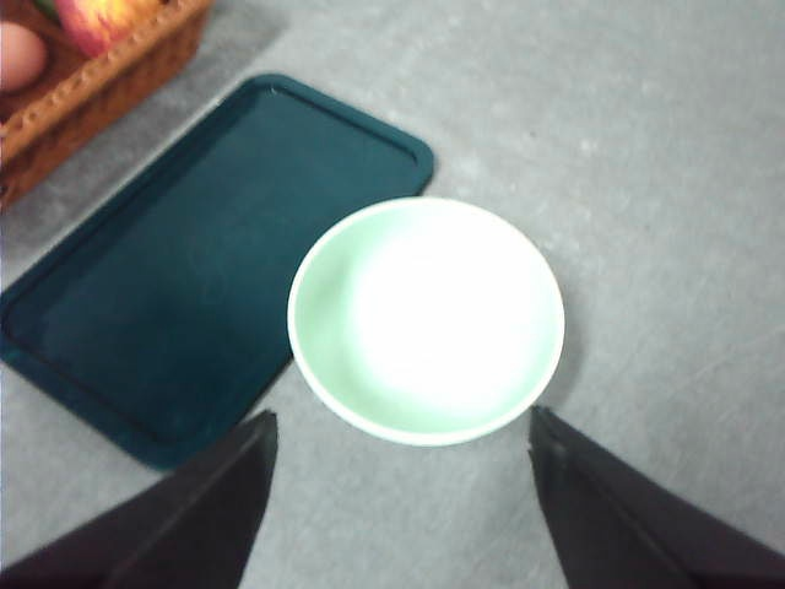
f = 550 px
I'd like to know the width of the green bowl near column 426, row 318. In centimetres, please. 14
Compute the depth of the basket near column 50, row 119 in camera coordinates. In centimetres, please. 32
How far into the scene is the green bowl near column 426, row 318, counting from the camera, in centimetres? 34
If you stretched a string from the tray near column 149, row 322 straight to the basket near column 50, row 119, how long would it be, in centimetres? 13
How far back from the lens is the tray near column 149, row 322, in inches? 13
